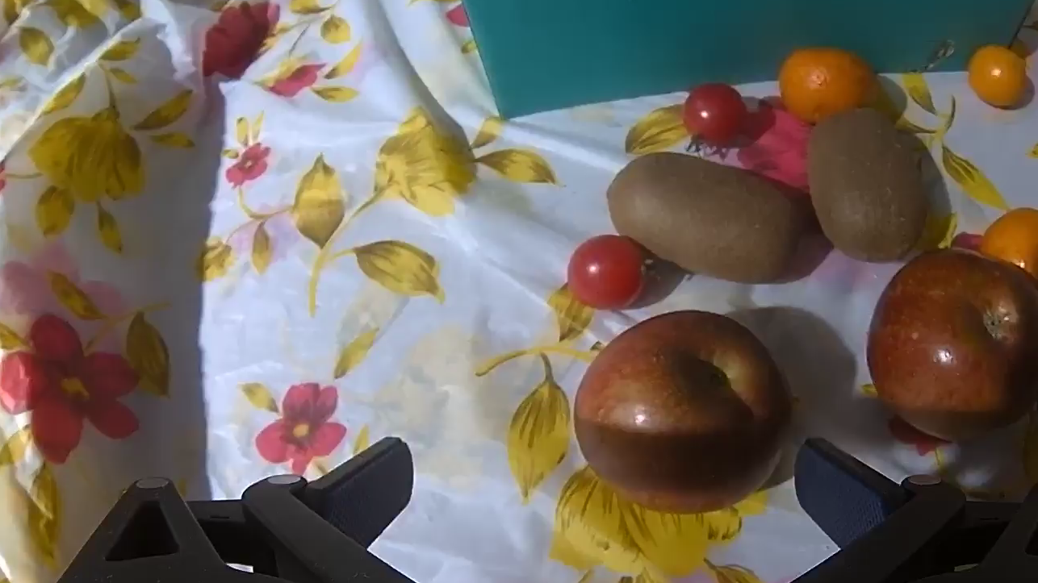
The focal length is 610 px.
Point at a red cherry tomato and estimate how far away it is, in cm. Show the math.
Pixel: (605, 269)
Edges: (567, 272), (643, 272)
Apparent span = 643 - 567 = 76 px
Physical span ≈ 2.7 cm
Depth = focal length · physical span / apparent span = 610 · 2.7 / 76 = 21.7 cm
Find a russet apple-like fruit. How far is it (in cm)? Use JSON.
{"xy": [681, 411], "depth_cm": 16.1}
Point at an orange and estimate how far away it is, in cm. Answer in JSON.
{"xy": [821, 83], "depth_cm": 23.3}
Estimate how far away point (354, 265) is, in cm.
25.3
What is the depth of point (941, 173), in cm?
24.7
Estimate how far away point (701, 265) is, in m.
0.219
